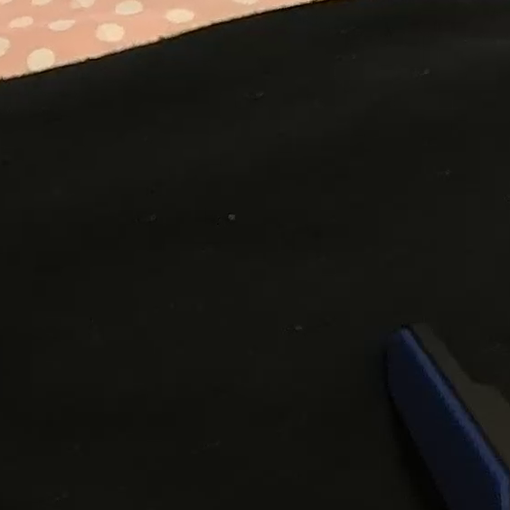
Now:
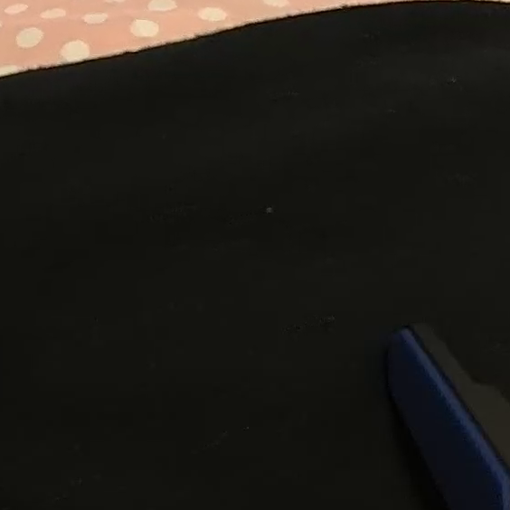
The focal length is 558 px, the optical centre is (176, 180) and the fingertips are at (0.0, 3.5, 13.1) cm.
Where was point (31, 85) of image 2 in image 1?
out of view
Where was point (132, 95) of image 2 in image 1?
[110, 99]
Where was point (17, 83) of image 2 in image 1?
out of view
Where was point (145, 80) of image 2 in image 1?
[119, 84]
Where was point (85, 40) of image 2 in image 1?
[51, 47]
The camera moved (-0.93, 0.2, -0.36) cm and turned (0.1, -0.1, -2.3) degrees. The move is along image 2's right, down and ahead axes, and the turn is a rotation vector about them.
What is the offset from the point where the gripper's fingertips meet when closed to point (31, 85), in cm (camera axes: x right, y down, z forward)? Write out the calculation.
In image 1: out of view, so can't triangulate
Depth by eye: about 15.3 cm
Right of the camera: about -4.1 cm
Down from the camera: about -2.7 cm
Offset = (right, down, depth) - fingertips = (-4.1, -2.7, 15.3) - (0.0, 3.5, 13.1) = (-4.1, -6.2, 2.2) cm
Between the fingers? no
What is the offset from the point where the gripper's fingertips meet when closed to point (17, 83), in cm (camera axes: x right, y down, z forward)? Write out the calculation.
In image 1: out of view, so can't triangulate
Depth by eye: about 15.3 cm
Right of the camera: about -4.5 cm
Down from the camera: about -2.8 cm
Offset = (right, down, depth) - fingertips = (-4.5, -2.8, 15.3) - (0.0, 3.5, 13.1) = (-4.5, -6.3, 2.2) cm
Between the fingers? no
